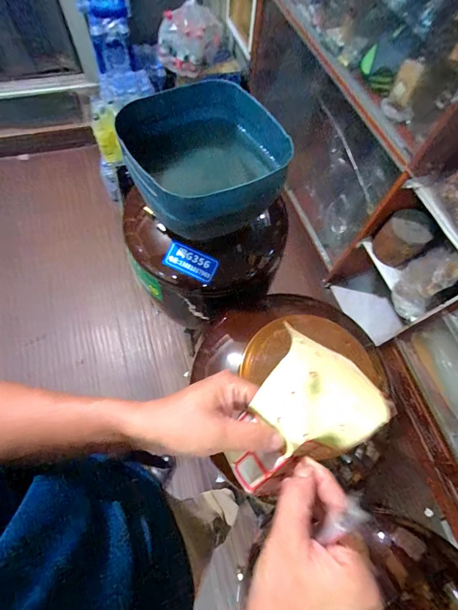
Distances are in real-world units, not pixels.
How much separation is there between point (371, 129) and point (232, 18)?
126.4cm

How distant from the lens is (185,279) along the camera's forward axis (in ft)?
2.75

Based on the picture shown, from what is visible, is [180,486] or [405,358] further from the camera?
[180,486]

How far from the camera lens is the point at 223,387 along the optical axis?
0.867 ft

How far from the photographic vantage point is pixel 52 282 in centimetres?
174.1

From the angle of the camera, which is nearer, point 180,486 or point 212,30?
point 180,486

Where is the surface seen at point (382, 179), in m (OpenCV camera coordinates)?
(0.595, -0.490, 1.175)

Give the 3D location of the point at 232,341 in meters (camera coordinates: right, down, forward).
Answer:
(0.009, 0.094, 0.767)

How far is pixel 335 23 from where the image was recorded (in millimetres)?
1053

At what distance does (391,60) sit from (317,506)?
1.26m

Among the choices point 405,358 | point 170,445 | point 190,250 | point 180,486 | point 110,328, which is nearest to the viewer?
point 170,445

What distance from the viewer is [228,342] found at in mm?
765

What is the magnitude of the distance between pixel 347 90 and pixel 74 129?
4.641 ft

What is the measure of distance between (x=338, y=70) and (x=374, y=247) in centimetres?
69.7

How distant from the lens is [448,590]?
602 millimetres

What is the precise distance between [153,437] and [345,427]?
0.17 metres

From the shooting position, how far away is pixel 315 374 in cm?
25.6

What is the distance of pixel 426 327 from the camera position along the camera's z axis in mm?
1045

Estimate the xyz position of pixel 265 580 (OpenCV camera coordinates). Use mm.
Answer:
(25, 190, 208)

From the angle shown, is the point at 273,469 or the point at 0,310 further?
the point at 0,310

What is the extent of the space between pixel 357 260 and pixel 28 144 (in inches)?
79.30

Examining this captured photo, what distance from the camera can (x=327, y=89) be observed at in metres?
1.34

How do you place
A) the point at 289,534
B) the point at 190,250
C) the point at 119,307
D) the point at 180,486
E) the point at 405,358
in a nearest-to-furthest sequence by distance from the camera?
the point at 289,534
the point at 190,250
the point at 405,358
the point at 180,486
the point at 119,307
